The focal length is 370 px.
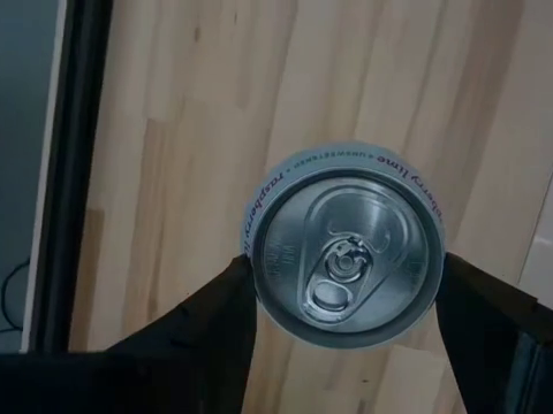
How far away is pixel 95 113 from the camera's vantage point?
28.2 cm

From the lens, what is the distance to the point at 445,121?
241mm

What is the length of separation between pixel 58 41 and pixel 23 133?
1.205 m

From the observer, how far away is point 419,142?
24.6 centimetres

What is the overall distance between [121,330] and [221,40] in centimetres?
23.4

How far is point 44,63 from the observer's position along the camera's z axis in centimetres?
122.2

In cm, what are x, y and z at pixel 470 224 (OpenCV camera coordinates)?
(13.3, 1.2, 24.7)

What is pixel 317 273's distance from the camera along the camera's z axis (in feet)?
0.332

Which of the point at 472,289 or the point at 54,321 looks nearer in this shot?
the point at 472,289

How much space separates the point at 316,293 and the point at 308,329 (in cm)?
1.1

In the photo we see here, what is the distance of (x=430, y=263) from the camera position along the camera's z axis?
98 mm

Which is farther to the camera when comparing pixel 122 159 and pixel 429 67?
pixel 122 159

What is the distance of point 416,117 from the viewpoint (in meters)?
0.245

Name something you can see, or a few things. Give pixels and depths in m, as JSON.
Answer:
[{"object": "white can", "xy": [347, 258], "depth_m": 0.100}]

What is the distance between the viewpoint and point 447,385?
0.264 metres

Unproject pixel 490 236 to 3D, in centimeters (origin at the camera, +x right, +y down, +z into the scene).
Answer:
(14.7, 2.0, 24.5)

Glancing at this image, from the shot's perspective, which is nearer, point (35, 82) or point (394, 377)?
point (394, 377)

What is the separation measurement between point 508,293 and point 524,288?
0.699 feet
